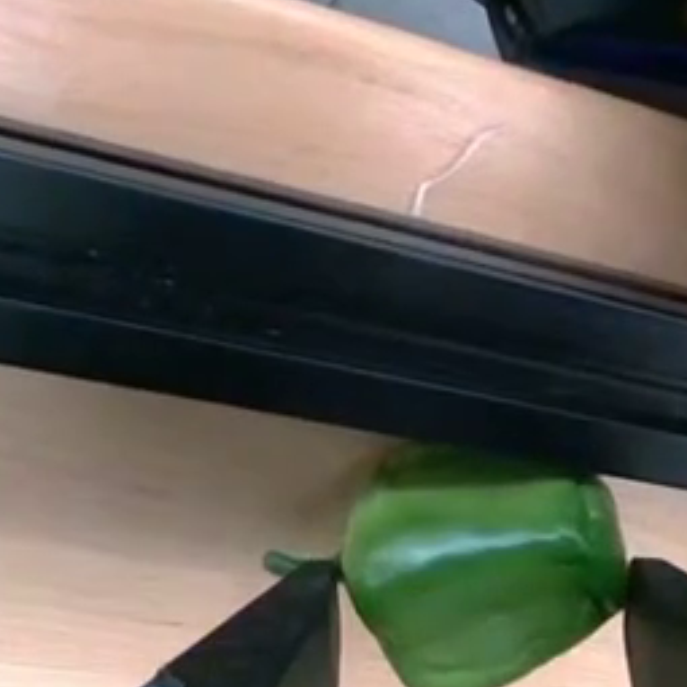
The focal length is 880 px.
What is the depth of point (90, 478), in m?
0.110
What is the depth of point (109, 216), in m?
0.081
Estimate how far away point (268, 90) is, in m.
0.094
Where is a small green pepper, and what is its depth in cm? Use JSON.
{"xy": [486, 550], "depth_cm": 10.4}
